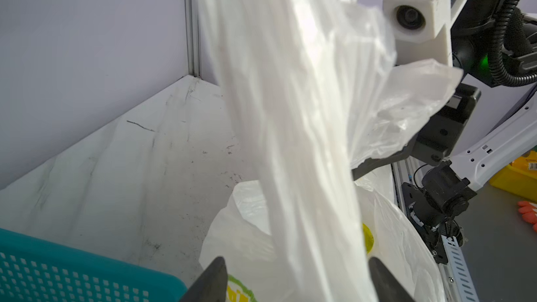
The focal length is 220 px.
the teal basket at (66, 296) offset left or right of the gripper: left 26.3 cm
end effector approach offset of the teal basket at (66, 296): 9.6 cm
